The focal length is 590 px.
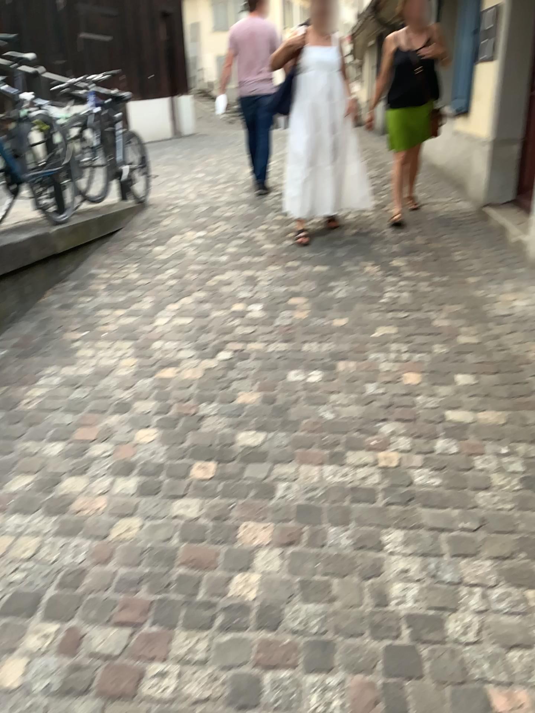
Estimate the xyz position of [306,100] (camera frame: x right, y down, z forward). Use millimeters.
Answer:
(274, -1839, 4301)

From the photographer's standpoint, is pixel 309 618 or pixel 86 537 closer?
pixel 309 618

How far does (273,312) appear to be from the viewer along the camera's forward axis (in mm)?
3381

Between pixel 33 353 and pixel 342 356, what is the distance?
157 centimetres

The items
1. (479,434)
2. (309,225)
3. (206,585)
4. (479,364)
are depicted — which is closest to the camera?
(206,585)

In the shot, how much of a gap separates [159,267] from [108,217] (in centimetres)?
97

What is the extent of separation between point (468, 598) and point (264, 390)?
126 cm

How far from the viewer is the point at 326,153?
14.6 feet

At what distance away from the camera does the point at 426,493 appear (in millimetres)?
2006

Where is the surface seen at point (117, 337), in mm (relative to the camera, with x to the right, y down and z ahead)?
(-809, -93, 3176)

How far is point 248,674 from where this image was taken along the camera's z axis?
4.78 feet

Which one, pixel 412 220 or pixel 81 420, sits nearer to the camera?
pixel 81 420

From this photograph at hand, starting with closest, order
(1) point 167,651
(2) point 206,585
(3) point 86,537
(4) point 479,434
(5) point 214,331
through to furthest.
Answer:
1. (1) point 167,651
2. (2) point 206,585
3. (3) point 86,537
4. (4) point 479,434
5. (5) point 214,331

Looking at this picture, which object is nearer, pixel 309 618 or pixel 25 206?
pixel 309 618

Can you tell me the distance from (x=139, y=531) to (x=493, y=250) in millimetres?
3283

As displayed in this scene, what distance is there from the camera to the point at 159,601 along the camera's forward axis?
5.43 feet

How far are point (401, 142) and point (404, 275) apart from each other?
1.51 meters

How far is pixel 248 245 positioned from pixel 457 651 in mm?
3470

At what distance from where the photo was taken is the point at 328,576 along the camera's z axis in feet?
5.63

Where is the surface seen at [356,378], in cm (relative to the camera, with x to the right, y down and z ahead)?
(40, 11, 268)

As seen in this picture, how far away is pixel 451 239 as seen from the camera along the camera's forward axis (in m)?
4.41

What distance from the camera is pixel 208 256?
14.2 feet

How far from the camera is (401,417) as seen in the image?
2.40m
